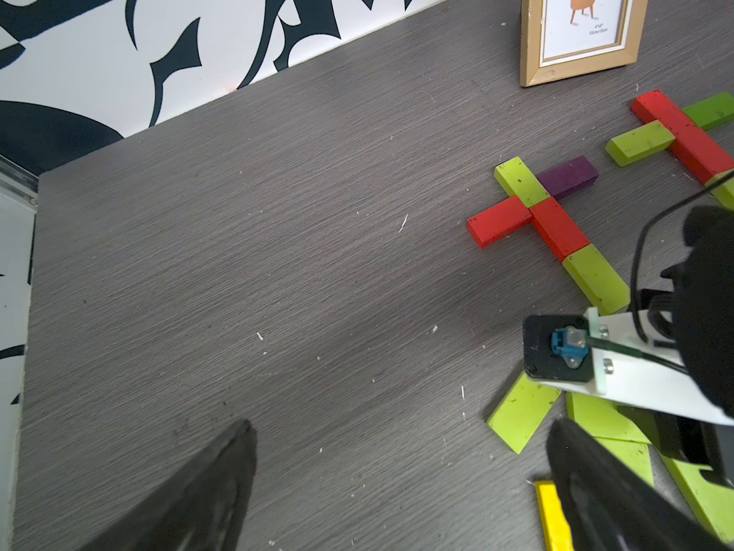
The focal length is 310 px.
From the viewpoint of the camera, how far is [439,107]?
40.0cm

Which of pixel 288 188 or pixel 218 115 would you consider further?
pixel 218 115

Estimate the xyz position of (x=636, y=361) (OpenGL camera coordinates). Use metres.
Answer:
(0.126, -0.038, -0.132)

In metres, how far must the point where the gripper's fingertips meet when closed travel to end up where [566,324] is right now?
0.117

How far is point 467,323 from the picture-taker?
0.936 ft

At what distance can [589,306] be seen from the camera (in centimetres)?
26.6

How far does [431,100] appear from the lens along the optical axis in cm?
40.8

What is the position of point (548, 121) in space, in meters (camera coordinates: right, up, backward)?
(0.224, 0.177, -0.352)

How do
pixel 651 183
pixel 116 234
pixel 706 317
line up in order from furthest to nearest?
pixel 116 234, pixel 651 183, pixel 706 317

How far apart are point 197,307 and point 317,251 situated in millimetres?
142

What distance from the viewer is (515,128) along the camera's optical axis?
35.9 cm

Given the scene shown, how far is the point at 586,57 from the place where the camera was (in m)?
0.345

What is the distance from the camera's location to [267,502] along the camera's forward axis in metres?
0.269

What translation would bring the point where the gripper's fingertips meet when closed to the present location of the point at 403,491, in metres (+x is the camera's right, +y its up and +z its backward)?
(0.021, -0.114, -0.152)

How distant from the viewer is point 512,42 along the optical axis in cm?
42.0

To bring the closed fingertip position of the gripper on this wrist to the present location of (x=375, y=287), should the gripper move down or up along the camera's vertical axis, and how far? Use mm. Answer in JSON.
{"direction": "up", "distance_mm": 36}

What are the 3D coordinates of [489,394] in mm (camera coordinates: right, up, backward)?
(107, -96, -260)

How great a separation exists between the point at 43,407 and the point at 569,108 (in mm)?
662

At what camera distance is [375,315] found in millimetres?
308

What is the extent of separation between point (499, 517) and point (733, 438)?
15.7 cm

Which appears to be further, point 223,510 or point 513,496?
point 513,496

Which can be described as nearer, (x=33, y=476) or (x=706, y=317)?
(x=706, y=317)

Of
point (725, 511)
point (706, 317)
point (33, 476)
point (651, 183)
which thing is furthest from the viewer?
point (33, 476)

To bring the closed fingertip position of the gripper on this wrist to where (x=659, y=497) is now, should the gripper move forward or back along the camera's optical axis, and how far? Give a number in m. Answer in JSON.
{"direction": "back", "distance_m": 0.035}

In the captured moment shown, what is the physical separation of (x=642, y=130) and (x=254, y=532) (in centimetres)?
52.5

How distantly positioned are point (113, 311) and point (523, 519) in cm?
45.4

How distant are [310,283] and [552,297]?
0.800ft
